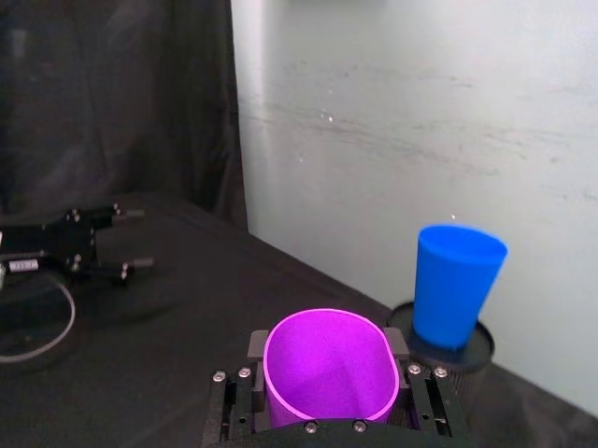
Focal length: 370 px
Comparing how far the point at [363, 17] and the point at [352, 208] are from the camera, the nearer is the point at [363, 17].
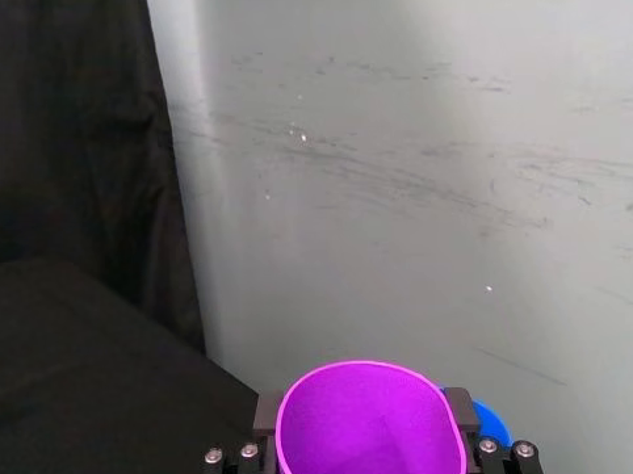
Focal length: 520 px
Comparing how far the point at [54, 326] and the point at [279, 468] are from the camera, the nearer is the point at [279, 468].
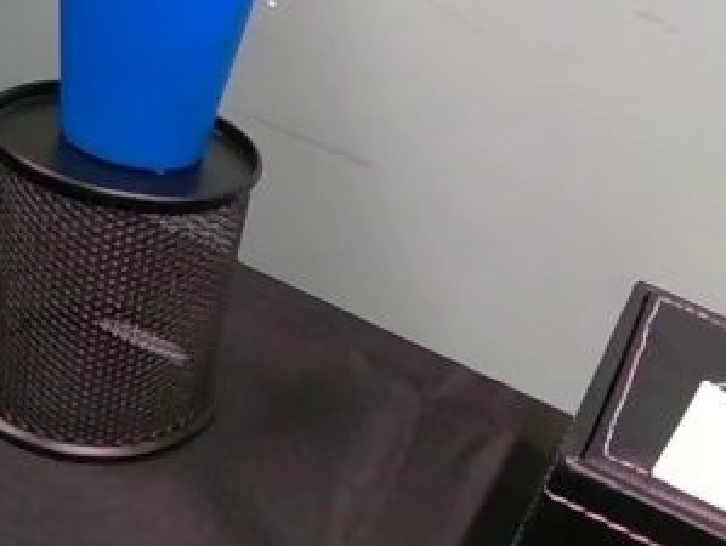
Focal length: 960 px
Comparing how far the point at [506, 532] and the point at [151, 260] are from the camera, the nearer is the point at [151, 260].
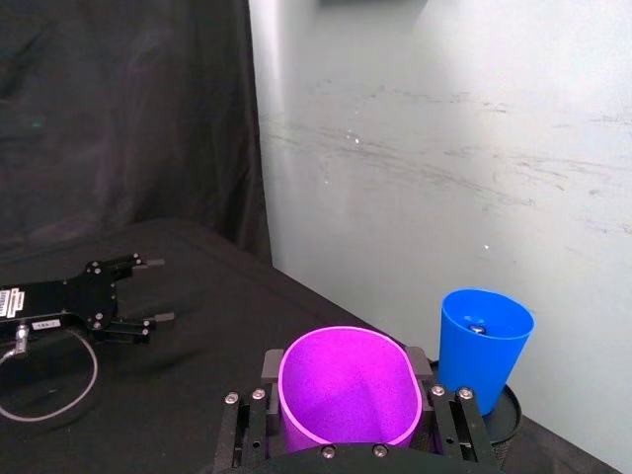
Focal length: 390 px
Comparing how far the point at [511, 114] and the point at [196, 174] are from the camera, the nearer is the point at [511, 114].
